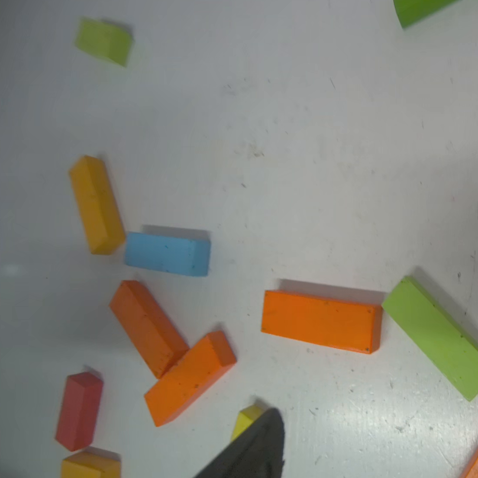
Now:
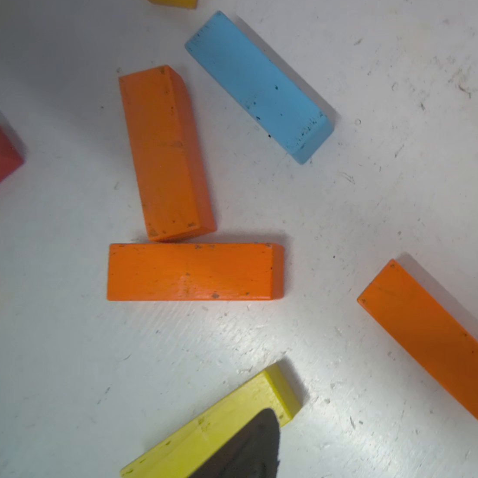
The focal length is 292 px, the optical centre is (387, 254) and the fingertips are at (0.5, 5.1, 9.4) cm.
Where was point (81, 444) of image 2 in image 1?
out of view
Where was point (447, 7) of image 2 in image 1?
[224, 117]
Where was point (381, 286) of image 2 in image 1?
[267, 312]
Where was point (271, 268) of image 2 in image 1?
[213, 348]
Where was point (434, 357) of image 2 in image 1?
[319, 332]
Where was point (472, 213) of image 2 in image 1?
[303, 222]
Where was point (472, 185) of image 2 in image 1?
[293, 205]
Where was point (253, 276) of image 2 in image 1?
[208, 359]
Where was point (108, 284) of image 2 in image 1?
[153, 418]
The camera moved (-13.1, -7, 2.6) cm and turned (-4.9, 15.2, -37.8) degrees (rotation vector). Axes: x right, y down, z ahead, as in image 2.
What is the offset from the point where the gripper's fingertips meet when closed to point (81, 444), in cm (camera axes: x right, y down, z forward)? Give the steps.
Match in image 1: out of view, so can't triangulate
Estimated depth ≈ 15.6 cm
Right of the camera ≈ -16.5 cm
Down from the camera ≈ 9.5 cm
From the fingertips = (right, down, depth) - fingertips = (-16.5, 9.5, 15.6) - (0.5, 5.1, 9.4) = (-17.0, 4.4, 6.2) cm
Between the fingers? no
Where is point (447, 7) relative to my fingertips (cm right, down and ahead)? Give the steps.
Match in image 1: (224, 117)
Lens distortion: small
Corrected for the turn = (224, 117) rotated by (4.9, -15.2, 37.8) degrees = (261, -56)
Disparity in x = 261 - 447 = -186 px
Pixels from centre = 261 - 387 = -126 px
Depth = (focal length · move right - pixels from centre · move ahead) / disparity = (292 · (-13.1) - (-126) · 2.6) / (-186) = (-3825.2 - (-327.6)) / (-186) = -3497.6 / (-186) = 18.8 cm
Right of the camera ≈ 3.9 cm
Down from the camera ≈ -14.9 cm
From the fingertips = (right, down, depth) - fingertips = (3.9, -14.9, 18.8) - (0.5, 5.1, 9.4) = (3.4, -20.0, 9.4) cm
Between the fingers? no
